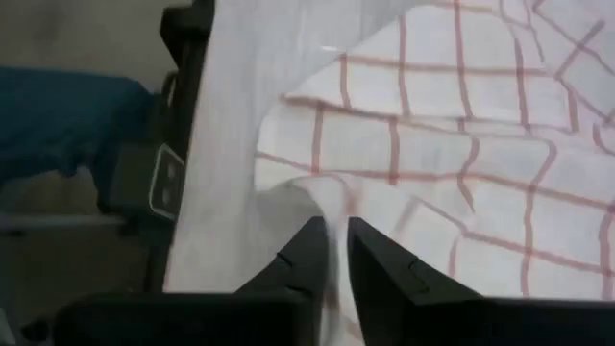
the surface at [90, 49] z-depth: 108.8 centimetres
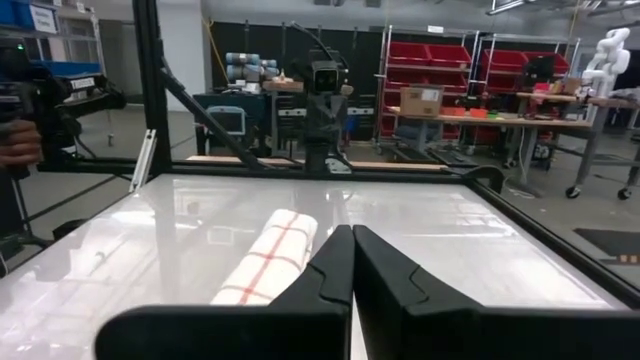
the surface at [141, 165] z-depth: 67.9 centimetres
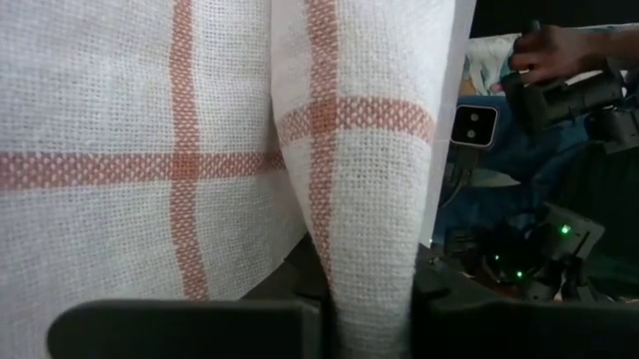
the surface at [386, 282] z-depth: 6.8 centimetres
